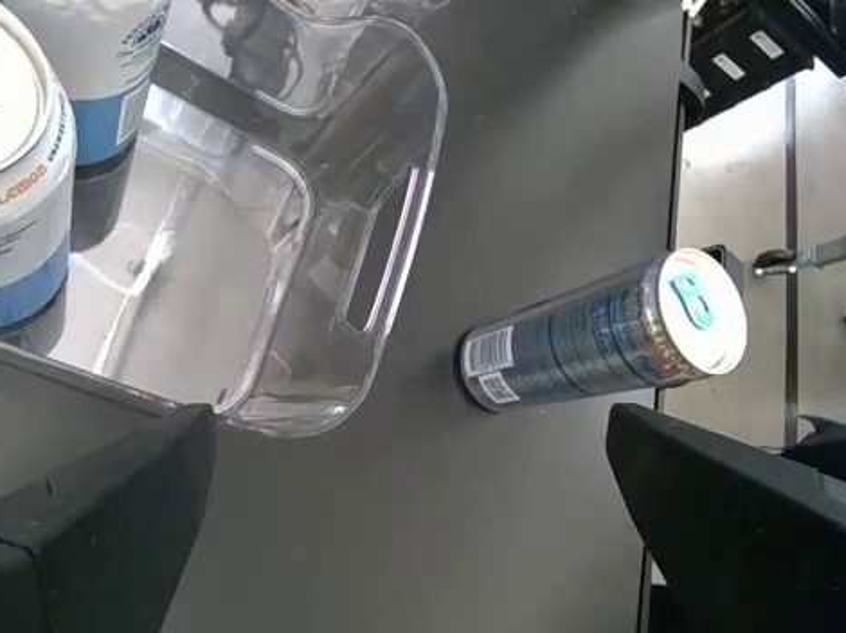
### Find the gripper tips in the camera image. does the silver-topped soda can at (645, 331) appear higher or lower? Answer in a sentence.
In the camera image, the silver-topped soda can at (645, 331) appears higher than the gripper tips.

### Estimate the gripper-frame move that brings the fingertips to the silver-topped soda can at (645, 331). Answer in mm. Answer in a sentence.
Move 97 millimeters right, 23 millimeters down and 116 millimeters forward.

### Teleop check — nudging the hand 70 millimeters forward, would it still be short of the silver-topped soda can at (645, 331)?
Yes.

